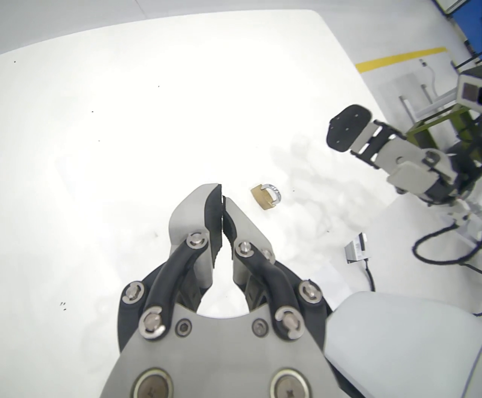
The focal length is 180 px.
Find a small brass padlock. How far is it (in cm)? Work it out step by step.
Position in the image: (266, 195)
Opposite edges: (259, 184), (274, 206)
Size in the image = √((274 − 259)² + (206 − 184)²) = 27 px
True size ≈ 4.8 cm
Distance from the camera = focal length × true size / size in the image = 180 × 4.8 / 27 = 32.0 cm
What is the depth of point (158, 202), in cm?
28.7
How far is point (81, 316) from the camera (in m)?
0.234
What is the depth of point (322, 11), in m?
1.549
